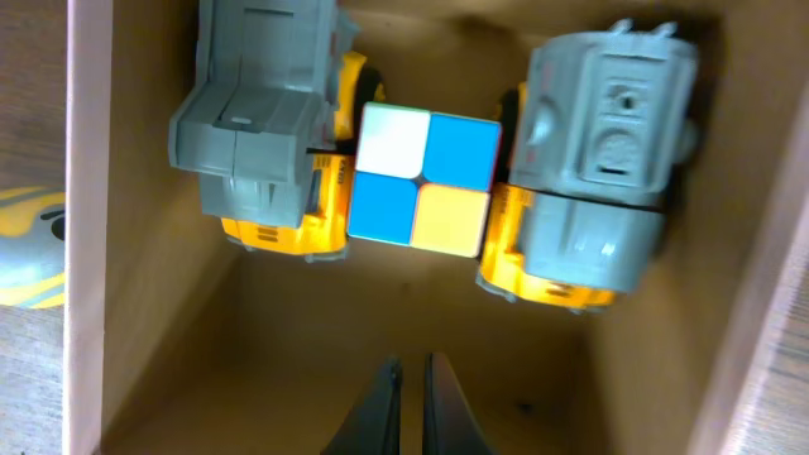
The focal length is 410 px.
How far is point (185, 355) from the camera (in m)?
0.18
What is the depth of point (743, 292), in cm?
10.7
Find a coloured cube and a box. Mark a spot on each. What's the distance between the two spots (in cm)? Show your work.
Coloured cube: at (427, 152), depth ≈ 15.0 cm
Box: at (229, 343), depth ≈ 22.1 cm
Difference in the image plane ≈ 13.7 cm
Depth difference = 22.1 - 15.0 = 7.1 cm
Distance = √(difference in the image plane² + depth difference²) = √(13.7² + 7.1²) = 15.4 cm
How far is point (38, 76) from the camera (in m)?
0.22
